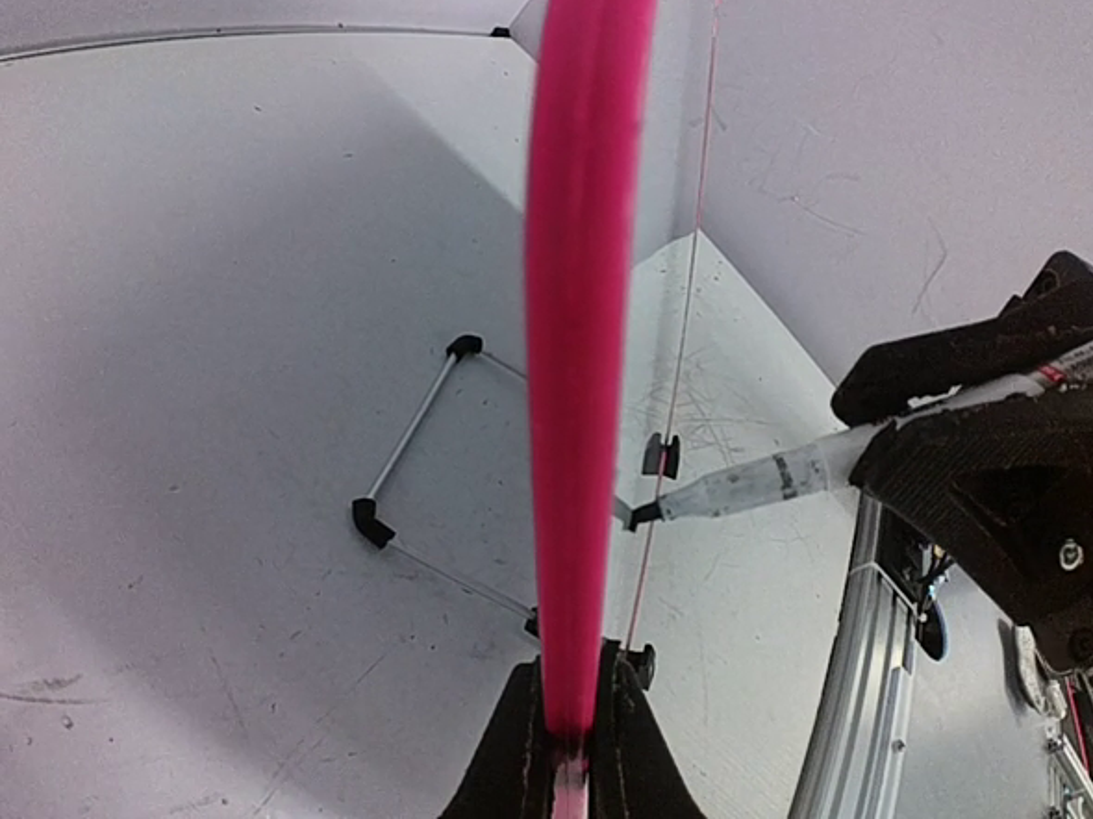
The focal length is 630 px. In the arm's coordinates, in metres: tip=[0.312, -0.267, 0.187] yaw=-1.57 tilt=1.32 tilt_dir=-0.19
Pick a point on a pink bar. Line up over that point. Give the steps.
Pink bar: at (590, 91)
Where the gripper would land: (303, 769)
Offset right in the picture ≈ -0.051 m, ignoring height (the point only appears right of the landing spot because of the viewpoint)
Offset up in the picture ≈ 0.010 m
Picture right, in the arm's axes = (cos(yaw), sin(yaw)) = (cos(-1.57), sin(-1.57)) = (0.001, -1.000)
Picture up, in the arm's axes = (-sin(yaw), cos(yaw)) = (1.000, 0.001)
Move = offset right * picture right + offset up * picture up = -0.051 * (0.001, -1.000) + 0.010 * (1.000, 0.001) = (0.010, 0.051) m
New position = tip + move = (0.312, -0.267) + (0.010, 0.051) = (0.322, -0.216) m
Length of the move = sqrt(0.010^2 + 0.051^2) = 0.052 m
Lined up before moving (within 0.02 m)? 0.052 >= 0.02, so no
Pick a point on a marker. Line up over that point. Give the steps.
Marker: at (764, 475)
Where the gripper would land: (303, 769)
Offset right in the picture ≈ 0.016 m
Offset up in the picture ≈ 0.030 m
Picture right, in the arm's axes = (cos(yaw), sin(yaw)) = (cos(-1.57), sin(-1.57)) = (0.001, -1.000)
Picture up, in the arm's axes = (-sin(yaw), cos(yaw)) = (1.000, 0.001)
Move = offset right * picture right + offset up * picture up = 0.016 * (0.001, -1.000) + 0.030 * (1.000, 0.001) = (0.030, -0.016) m
New position = tip + move = (0.312, -0.267) + (0.030, -0.016) = (0.342, -0.283) m
Length of the move = sqrt(0.030^2 + (-0.016)^2) = 0.034 m
Lined up before moving (within 0.02 m)? 0.034 >= 0.02, so no
